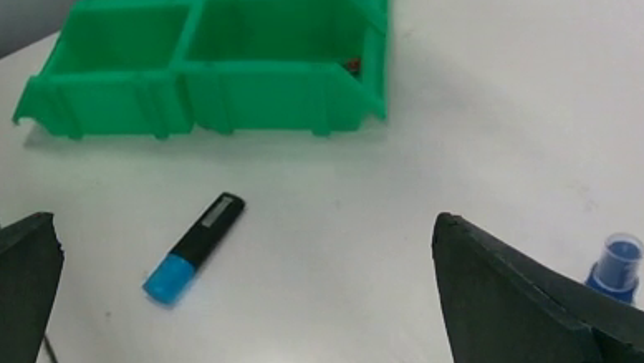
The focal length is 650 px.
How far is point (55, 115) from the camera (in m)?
0.605
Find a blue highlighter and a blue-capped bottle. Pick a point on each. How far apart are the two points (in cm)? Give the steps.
Blue highlighter: at (192, 247), depth ~ 49.2 cm
Blue-capped bottle: at (616, 261), depth ~ 30.3 cm
Gap in the image plane ~ 22.2 cm
Depth gap = 49.2 - 30.3 = 18.9 cm
Distance = sqrt(gap in the image plane**2 + depth gap**2) = sqrt(22.2**2 + 18.9**2) = 29.2 cm
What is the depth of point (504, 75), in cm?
59.0
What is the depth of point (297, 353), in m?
0.432
